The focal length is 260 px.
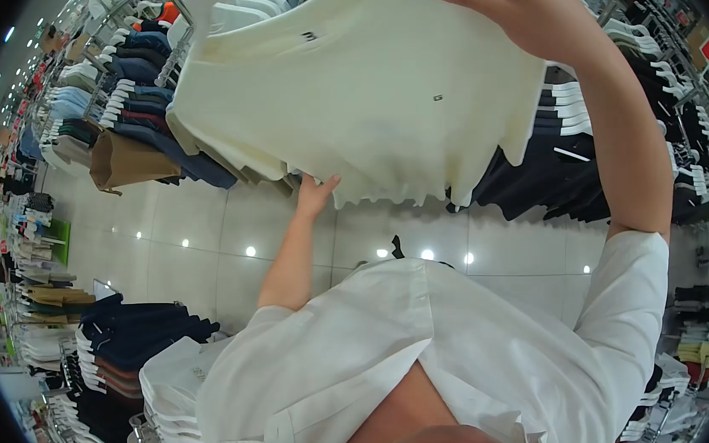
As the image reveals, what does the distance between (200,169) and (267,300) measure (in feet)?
2.707

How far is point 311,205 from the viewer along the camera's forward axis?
1.715ft

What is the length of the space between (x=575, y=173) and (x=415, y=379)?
72.7 centimetres

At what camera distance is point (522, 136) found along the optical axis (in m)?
0.294

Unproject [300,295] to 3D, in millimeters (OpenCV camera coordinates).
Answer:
(-101, 138, 465)

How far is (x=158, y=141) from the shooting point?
778 mm

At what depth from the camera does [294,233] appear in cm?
51.2

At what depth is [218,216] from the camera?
5.070 ft

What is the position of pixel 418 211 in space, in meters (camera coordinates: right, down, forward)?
(0.355, -0.057, 1.423)

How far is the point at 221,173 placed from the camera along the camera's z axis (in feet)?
3.447

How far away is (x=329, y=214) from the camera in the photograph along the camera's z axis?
142.6 centimetres

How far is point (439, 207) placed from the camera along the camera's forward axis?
4.345 ft

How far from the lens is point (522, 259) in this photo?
1363 mm

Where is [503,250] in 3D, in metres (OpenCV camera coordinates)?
(0.899, 0.176, 1.394)

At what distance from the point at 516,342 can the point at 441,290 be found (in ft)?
0.557

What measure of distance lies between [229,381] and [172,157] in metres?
1.009
